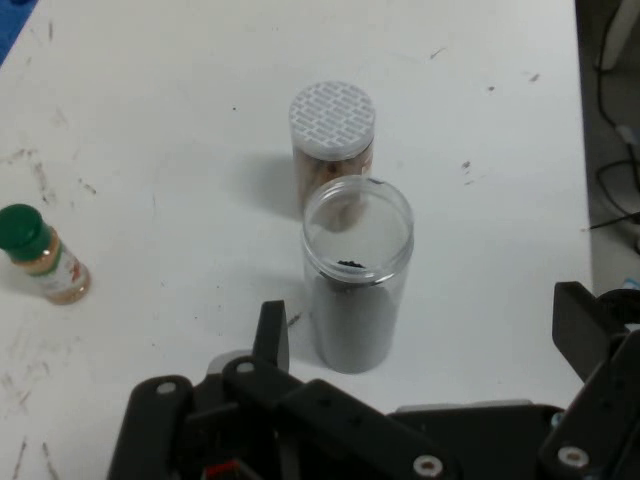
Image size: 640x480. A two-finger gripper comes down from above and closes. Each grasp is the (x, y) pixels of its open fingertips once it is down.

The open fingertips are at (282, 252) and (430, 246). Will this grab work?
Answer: Yes

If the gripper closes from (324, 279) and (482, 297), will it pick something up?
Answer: No

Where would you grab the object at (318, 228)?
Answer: [[286, 243], [428, 251]]

